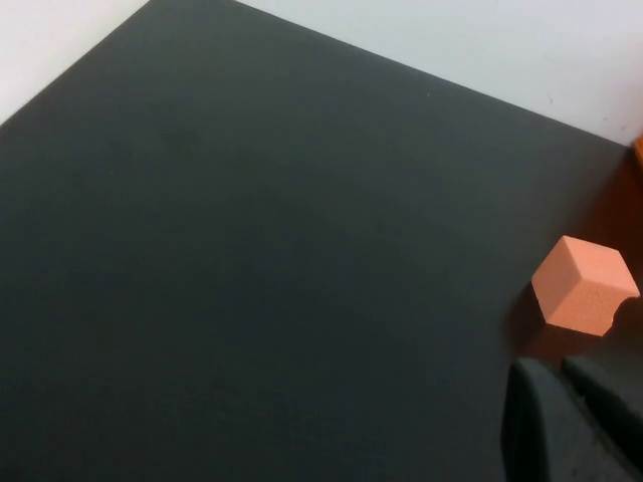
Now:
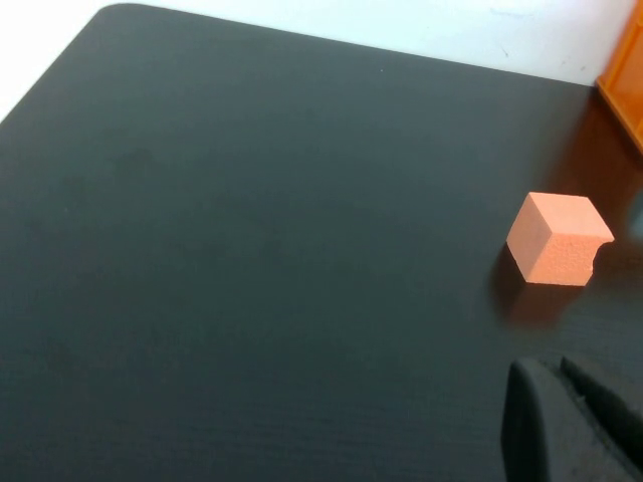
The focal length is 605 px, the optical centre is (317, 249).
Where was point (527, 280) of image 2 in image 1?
[548, 321]
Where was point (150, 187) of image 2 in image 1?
[193, 165]
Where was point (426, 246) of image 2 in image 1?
[453, 270]
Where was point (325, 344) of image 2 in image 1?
[344, 347]
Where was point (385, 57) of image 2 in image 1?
[432, 83]
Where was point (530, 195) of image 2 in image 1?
[564, 238]
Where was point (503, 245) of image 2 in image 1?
[527, 283]
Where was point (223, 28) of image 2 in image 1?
[280, 28]
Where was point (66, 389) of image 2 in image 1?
[89, 344]
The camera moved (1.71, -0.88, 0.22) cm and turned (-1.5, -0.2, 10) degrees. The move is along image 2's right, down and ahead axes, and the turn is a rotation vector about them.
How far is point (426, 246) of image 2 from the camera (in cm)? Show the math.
Match in image 1: (453, 270)
Lens distortion: small
With the camera's turn undone = (453, 270) rotated by (1.5, 0.2, -10) degrees = (455, 230)
Shift in x = 455 − 426 = 29 px
Pixels from centre = 455 − 317 = 138 px
Depth = (focal length × move right − pixels from centre × move ahead) / shift = (605 × 1.71 − 138 × 0.22) / 29 = (1034.55 − 30.36) / 29 = 1004.19 / 29 = 34.6 cm
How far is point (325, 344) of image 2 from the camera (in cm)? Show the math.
Match in image 1: (344, 347)
Lens distortion: small
With the camera's turn undone = (344, 347) rotated by (1.5, 0.2, -10) degrees = (361, 325)
Shift in x = 361 − 325 = 36 px
Pixels from centre = 361 − 317 = 44 px
Depth = (focal length × move right − pixels from centre × move ahead) / shift = (605 × 1.71 − 44 × 0.22) / 36 = (1034.55 − 9.68) / 36 = 1024.87 / 36 = 28.5 cm
